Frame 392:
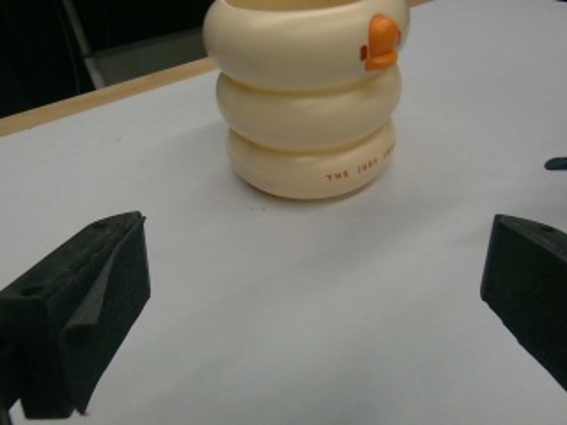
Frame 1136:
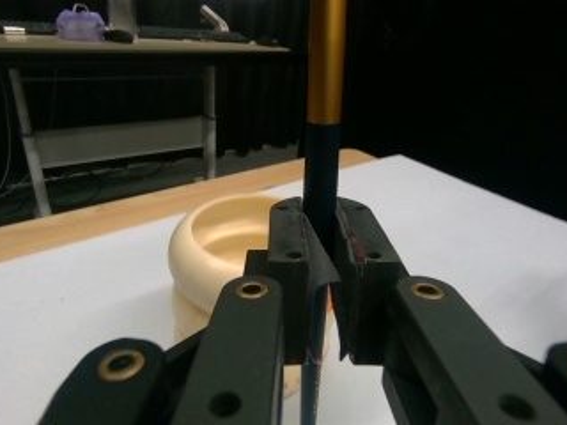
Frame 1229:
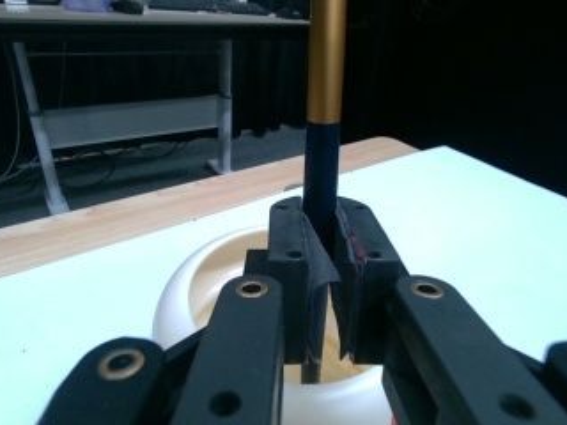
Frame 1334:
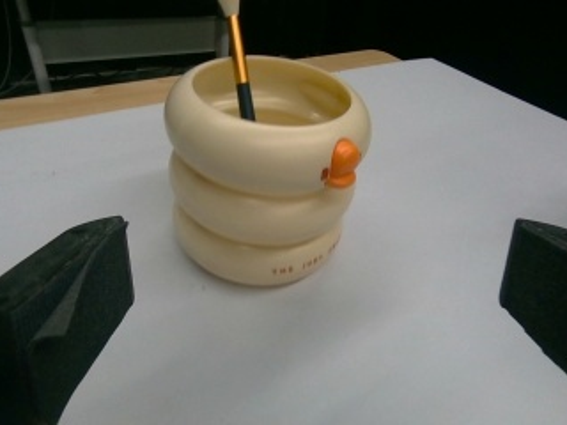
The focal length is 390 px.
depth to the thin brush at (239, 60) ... 183 millimeters.
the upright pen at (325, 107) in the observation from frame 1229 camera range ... 92 millimeters.
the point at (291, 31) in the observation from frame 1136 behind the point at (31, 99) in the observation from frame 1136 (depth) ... 737 millimeters.
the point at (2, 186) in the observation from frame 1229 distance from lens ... 1598 millimeters.
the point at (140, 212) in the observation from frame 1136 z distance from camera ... 450 millimeters.
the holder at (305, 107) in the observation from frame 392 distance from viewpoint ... 177 millimeters.
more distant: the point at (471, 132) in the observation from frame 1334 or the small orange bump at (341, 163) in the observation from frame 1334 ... The point at (471, 132) in the observation from frame 1334.
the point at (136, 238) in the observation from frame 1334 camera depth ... 233 millimeters.
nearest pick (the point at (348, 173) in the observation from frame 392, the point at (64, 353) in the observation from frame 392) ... The point at (64, 353) in the observation from frame 392.
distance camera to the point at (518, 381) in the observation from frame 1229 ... 50 millimeters.
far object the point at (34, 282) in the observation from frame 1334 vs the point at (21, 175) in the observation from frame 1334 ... The point at (21, 175) in the observation from frame 1334.
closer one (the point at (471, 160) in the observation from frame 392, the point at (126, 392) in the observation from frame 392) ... The point at (126, 392) in the observation from frame 392.
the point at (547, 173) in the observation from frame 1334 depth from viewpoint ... 366 millimeters.
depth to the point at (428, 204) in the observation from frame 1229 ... 408 millimeters.
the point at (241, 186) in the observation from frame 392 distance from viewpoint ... 236 millimeters.
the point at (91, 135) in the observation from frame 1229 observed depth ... 1470 millimeters.
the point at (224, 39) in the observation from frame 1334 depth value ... 1650 millimeters.
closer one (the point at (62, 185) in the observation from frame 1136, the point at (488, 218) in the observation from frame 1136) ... The point at (488, 218) in the observation from frame 1136.
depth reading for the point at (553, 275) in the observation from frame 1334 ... 78 millimeters.
